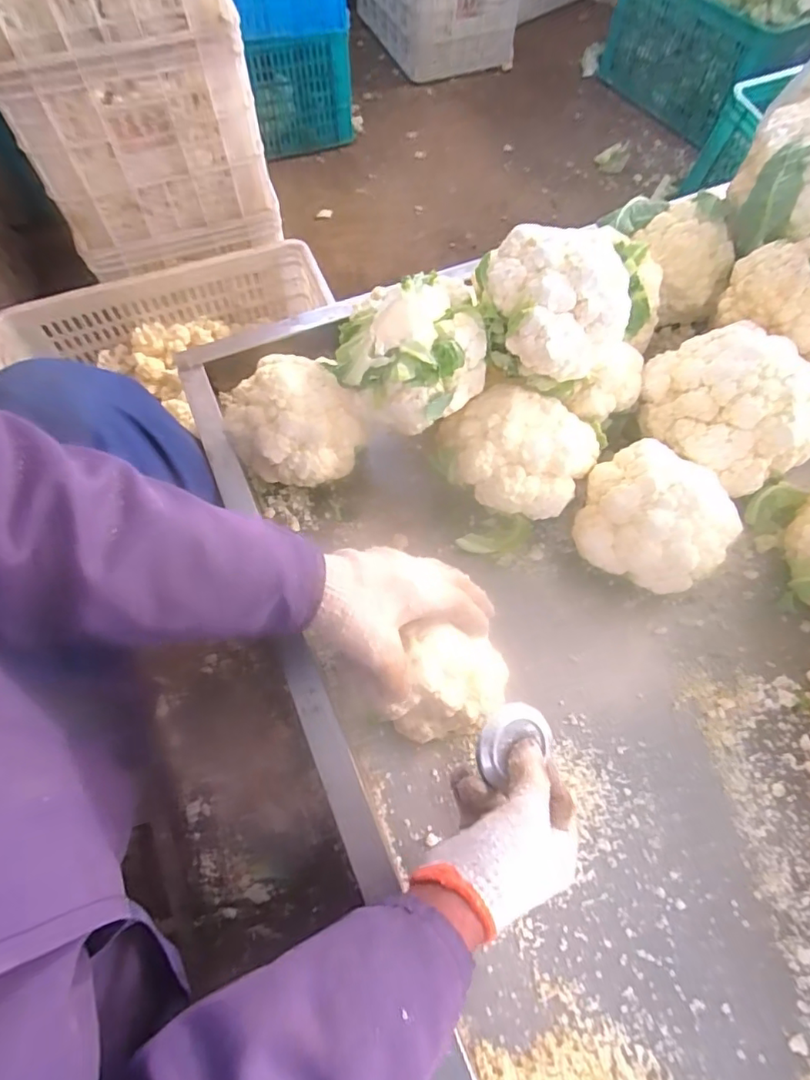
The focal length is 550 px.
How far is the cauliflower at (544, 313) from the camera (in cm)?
52.9
